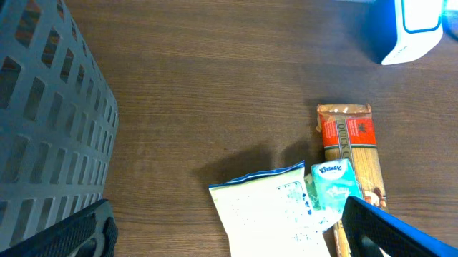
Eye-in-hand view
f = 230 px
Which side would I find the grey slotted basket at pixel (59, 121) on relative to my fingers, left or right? Going by the photo, left.
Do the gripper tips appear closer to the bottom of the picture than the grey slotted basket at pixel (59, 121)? Yes.
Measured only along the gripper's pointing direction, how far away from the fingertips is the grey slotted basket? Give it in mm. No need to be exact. 101 mm from the fingertips.
